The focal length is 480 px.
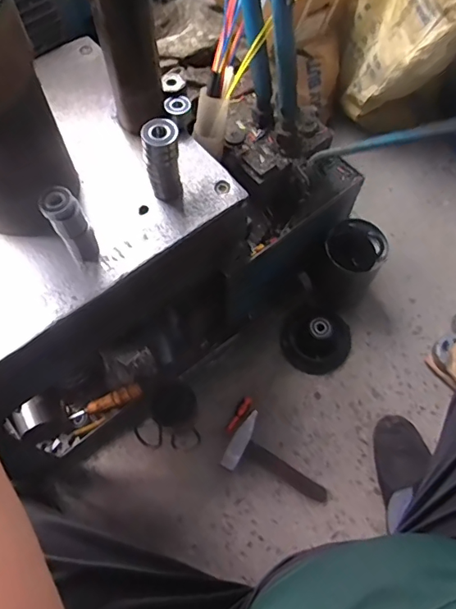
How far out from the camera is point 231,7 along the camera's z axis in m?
0.65

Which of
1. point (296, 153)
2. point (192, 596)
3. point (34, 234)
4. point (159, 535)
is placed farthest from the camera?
point (159, 535)

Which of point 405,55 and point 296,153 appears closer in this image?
point 296,153

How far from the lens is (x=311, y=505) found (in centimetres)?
87.6

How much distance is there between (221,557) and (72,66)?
0.83 m

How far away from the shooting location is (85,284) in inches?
21.68

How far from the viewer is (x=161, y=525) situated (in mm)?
861

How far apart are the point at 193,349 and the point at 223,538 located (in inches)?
13.78

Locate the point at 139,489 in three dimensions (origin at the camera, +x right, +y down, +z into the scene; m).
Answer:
(-0.163, 0.340, 0.879)

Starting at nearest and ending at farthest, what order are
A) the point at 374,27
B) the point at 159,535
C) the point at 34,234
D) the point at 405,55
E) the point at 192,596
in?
the point at 192,596
the point at 34,234
the point at 159,535
the point at 405,55
the point at 374,27

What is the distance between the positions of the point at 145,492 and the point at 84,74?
0.70 meters

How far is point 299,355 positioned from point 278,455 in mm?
203

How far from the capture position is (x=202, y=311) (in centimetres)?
94.7

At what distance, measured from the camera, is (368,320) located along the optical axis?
3.389ft

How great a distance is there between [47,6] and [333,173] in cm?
56.5

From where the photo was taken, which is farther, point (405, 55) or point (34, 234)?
point (405, 55)

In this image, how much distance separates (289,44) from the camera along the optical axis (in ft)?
1.99

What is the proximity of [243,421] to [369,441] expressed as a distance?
0.25m

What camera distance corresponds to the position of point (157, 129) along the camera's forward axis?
524 millimetres

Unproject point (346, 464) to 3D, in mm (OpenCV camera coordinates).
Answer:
(225, 305, 910)

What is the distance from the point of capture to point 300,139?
30.15 inches

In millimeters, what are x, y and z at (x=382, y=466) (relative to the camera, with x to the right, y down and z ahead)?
(275, 288, 851)

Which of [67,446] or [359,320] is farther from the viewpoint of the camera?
[359,320]
